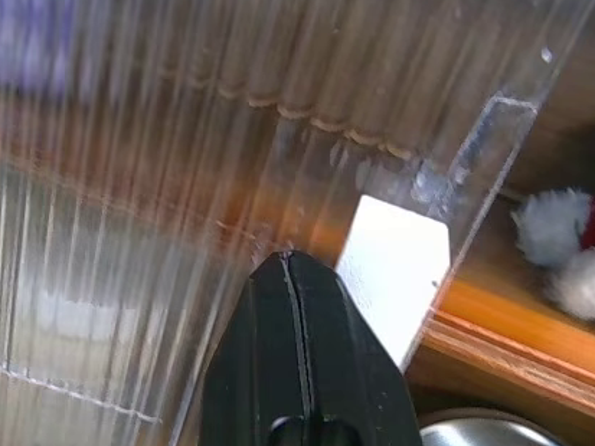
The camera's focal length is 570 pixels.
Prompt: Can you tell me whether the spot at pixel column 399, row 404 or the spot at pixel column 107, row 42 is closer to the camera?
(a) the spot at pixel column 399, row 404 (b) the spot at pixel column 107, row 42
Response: (a)

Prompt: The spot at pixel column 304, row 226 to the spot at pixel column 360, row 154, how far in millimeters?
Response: 20 mm

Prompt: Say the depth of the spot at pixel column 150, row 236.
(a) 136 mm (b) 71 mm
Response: (a)

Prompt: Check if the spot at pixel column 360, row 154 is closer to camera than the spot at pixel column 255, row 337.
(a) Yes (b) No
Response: (b)

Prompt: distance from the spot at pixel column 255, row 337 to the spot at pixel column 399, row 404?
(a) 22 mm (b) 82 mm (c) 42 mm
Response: (a)

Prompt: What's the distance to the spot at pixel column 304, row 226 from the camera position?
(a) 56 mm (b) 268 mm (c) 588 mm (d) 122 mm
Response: (d)

